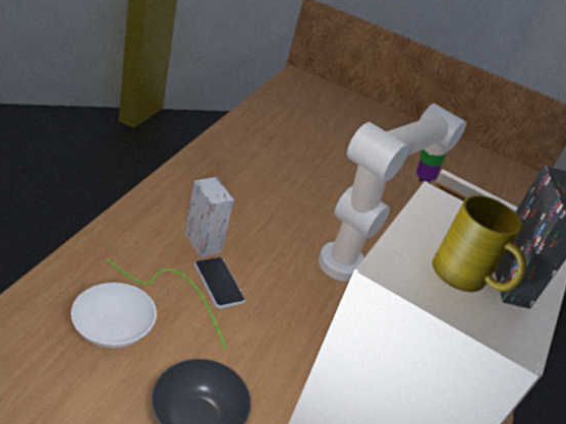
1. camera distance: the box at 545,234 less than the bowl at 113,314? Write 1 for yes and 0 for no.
1
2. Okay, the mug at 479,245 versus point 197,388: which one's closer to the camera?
The mug at 479,245.
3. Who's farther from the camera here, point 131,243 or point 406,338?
Point 131,243.
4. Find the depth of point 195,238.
151 cm.
